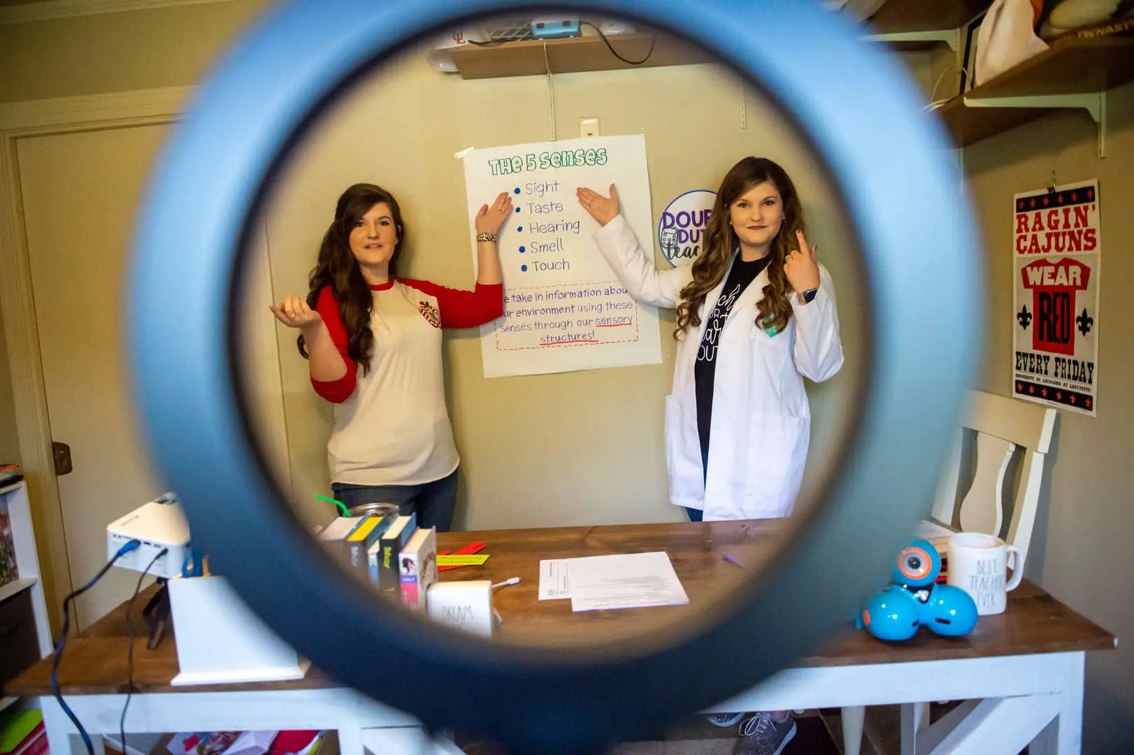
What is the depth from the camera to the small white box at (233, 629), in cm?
82.5
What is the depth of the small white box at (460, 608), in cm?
75.9
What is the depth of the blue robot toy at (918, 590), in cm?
82.7
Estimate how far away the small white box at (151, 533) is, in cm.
77.6
